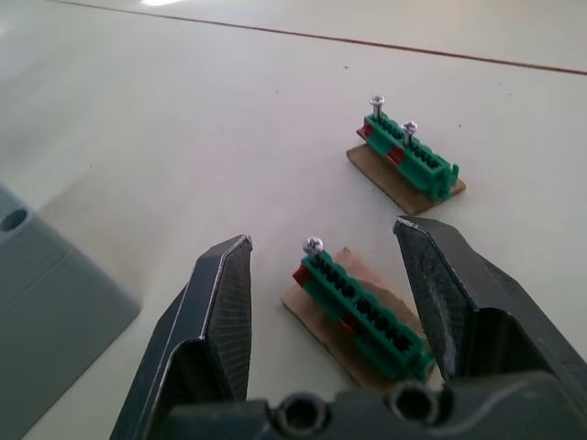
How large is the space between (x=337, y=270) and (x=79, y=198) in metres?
0.140

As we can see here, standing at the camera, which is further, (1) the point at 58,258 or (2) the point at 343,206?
(2) the point at 343,206

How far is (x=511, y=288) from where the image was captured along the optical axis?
2.59 inches

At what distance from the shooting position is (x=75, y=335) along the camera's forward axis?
0.118 m

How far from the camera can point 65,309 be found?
0.374 feet

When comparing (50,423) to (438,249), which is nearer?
(438,249)

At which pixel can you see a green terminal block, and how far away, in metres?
(367, 317), 0.107 metres

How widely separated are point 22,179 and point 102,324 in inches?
4.75

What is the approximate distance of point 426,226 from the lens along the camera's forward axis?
0.087m

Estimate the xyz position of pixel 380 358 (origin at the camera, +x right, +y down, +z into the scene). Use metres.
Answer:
(0.024, 0.040, 0.102)

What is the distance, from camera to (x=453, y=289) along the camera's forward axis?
6.7 centimetres

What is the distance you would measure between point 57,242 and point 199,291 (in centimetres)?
6.6

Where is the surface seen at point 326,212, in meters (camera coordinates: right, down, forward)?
(0.013, -0.003, 0.152)

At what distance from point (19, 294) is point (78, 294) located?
0.016 meters

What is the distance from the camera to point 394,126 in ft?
0.499

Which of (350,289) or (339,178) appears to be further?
(339,178)

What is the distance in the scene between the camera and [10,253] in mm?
100

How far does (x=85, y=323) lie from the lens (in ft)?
0.392
